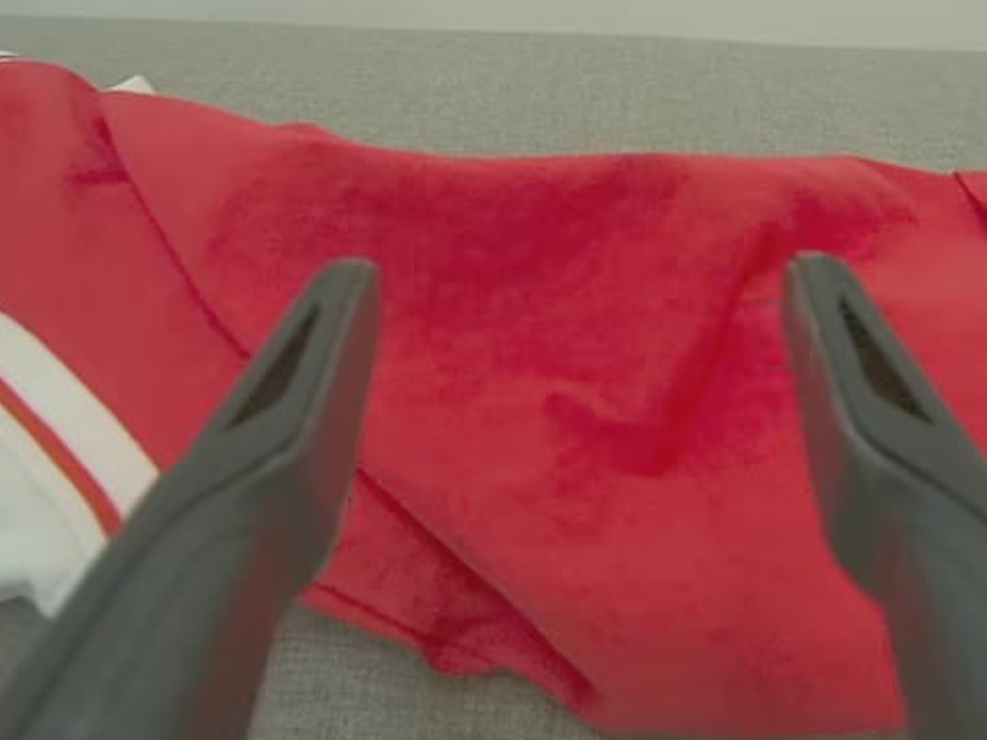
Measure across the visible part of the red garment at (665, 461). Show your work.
True size ≈ 12.8 cm
Edges: (598, 724), (743, 159)
Size in the image = sqrt((743 - 598)^2 + (724 - 159)^2) = 583 px
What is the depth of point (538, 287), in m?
0.22
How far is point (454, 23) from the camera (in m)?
0.68
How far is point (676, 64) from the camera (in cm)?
44.3
